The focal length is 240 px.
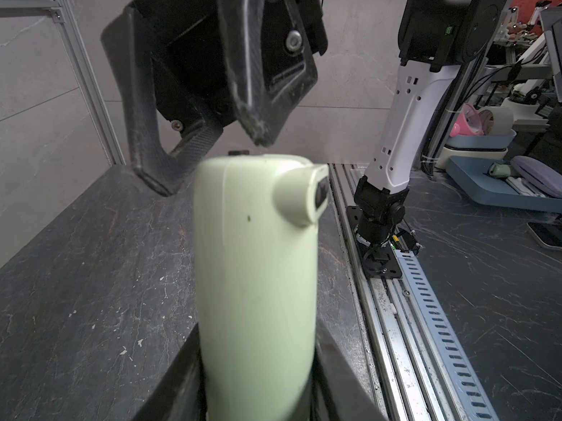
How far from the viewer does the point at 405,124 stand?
15.52 inches

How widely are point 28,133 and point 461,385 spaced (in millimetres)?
922

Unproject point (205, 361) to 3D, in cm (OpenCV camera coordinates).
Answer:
(-2.3, 4.2, 7.2)

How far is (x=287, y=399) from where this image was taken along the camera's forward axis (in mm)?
71

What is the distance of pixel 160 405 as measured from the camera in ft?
0.20

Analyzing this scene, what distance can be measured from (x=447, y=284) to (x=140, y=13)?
591 mm

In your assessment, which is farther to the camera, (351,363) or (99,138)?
(99,138)

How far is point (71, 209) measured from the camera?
0.58 meters

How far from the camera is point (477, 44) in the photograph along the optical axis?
1.068ft

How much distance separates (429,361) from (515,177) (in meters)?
0.65

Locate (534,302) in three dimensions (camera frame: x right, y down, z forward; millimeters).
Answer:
(448, 152, 484)

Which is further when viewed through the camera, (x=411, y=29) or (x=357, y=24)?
(x=357, y=24)

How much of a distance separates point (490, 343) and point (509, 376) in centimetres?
4.3

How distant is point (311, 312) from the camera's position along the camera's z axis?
0.07 m

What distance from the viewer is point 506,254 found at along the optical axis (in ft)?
1.86

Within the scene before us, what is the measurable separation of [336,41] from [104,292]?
75.1 cm

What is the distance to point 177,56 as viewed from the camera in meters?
0.11

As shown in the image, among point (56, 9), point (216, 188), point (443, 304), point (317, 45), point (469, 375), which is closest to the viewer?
point (216, 188)

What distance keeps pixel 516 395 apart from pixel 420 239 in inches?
10.85

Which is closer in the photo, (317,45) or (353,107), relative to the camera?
(317,45)

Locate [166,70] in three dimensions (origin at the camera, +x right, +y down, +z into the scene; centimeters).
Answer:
(-5.5, -6.3, 10.9)

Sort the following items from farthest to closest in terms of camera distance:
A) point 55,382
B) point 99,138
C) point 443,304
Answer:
point 99,138 > point 443,304 > point 55,382

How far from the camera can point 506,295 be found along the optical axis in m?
0.49
